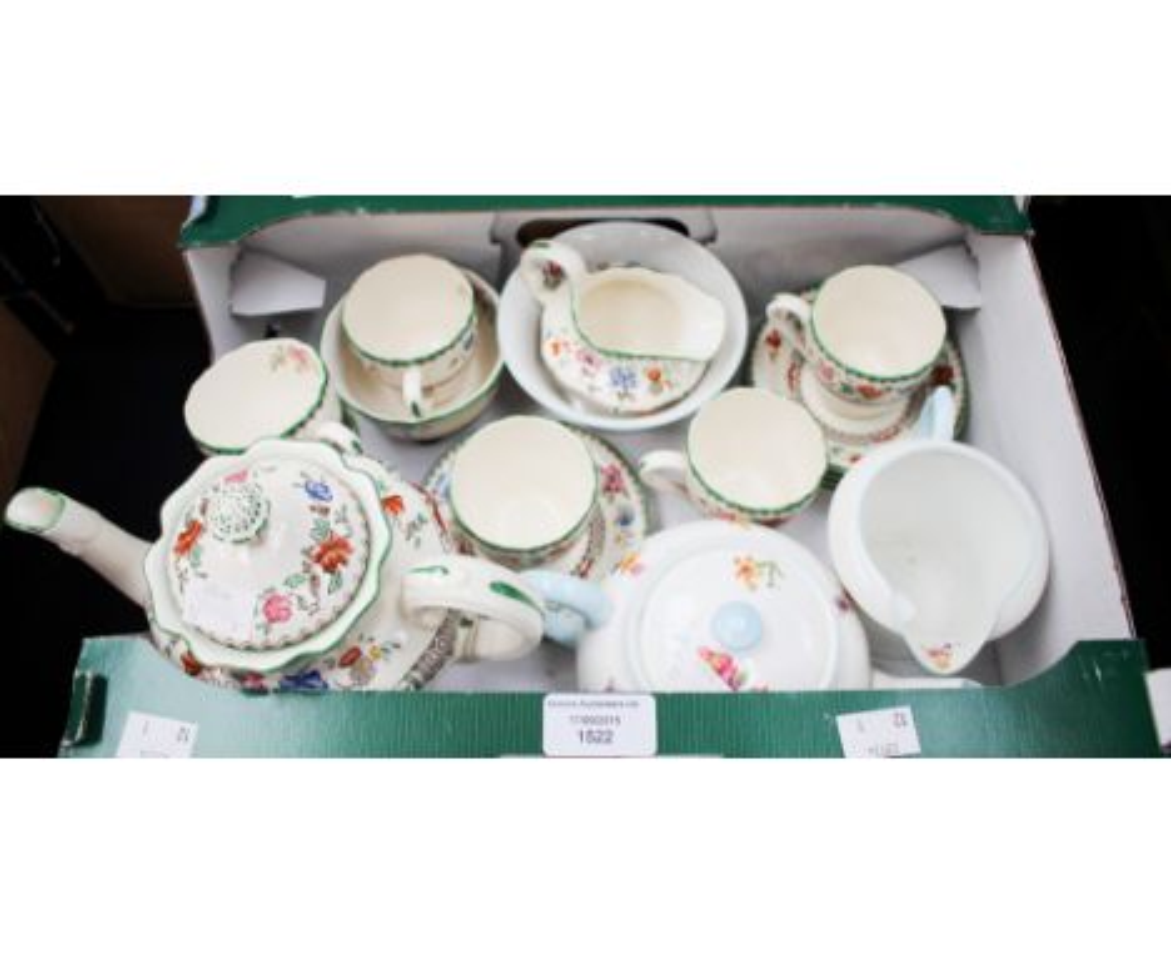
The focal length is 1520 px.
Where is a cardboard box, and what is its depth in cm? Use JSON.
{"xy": [761, 266], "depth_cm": 83.1}
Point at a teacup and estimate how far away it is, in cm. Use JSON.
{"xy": [746, 459], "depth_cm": 79.5}
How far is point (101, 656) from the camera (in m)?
0.636
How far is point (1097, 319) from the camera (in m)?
1.002
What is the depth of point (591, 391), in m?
0.782
